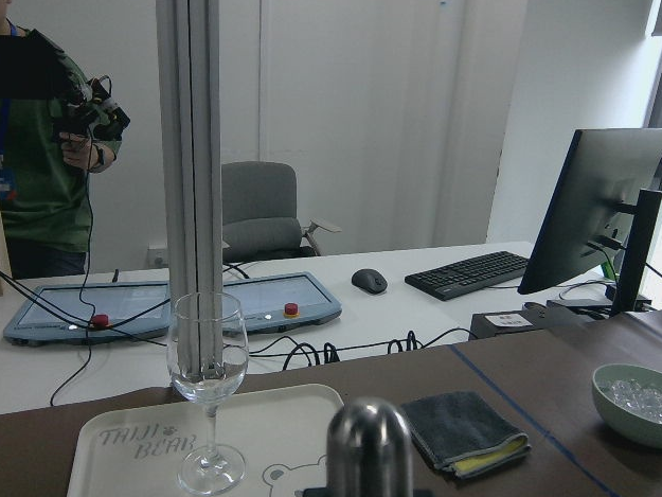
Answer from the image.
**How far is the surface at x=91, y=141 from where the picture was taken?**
~120.6 centimetres

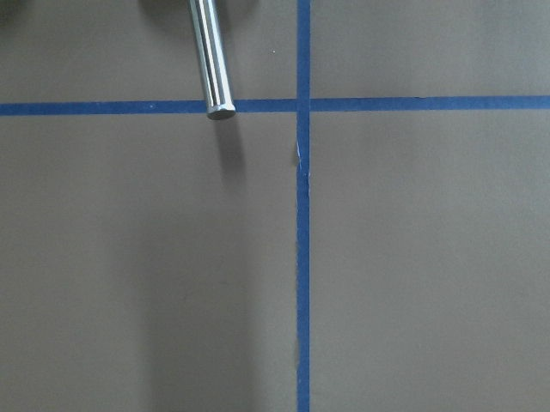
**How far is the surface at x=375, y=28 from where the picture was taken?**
~30.1 centimetres

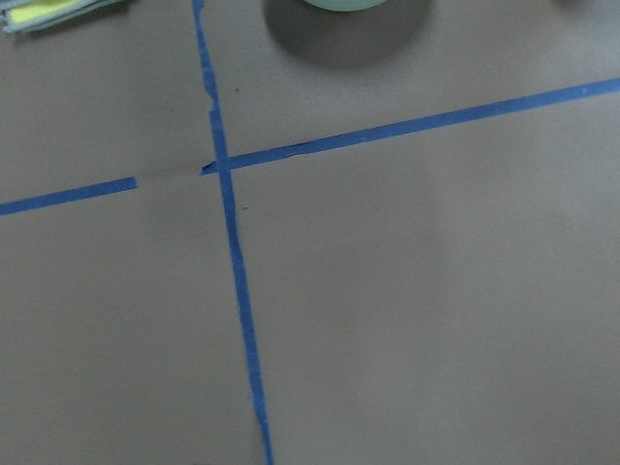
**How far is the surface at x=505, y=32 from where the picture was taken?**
~34.8 centimetres

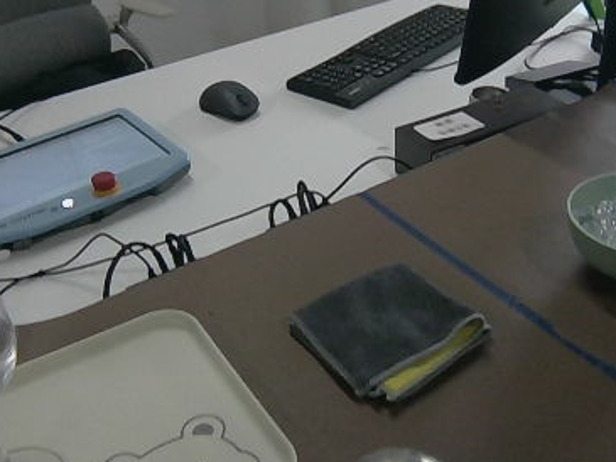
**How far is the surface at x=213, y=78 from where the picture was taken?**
~104.9 centimetres

